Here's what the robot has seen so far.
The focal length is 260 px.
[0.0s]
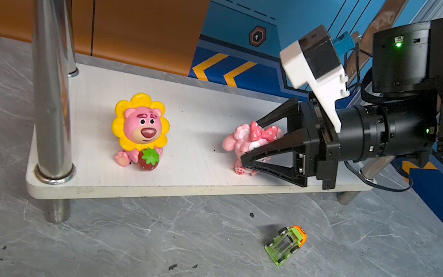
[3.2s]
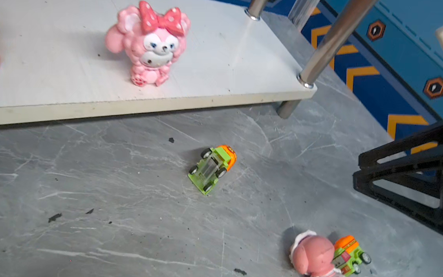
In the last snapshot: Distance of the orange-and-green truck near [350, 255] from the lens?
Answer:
About 11.4 in.
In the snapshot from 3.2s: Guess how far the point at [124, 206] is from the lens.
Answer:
About 9.8 in.
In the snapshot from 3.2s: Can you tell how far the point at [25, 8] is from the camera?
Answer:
About 10.3 in.
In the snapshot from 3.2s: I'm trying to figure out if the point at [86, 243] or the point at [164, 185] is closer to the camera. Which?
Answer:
The point at [86, 243].
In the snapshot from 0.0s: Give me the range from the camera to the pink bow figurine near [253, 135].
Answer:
About 12.6 in.
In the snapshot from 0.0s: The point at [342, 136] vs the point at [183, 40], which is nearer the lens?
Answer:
The point at [342, 136].
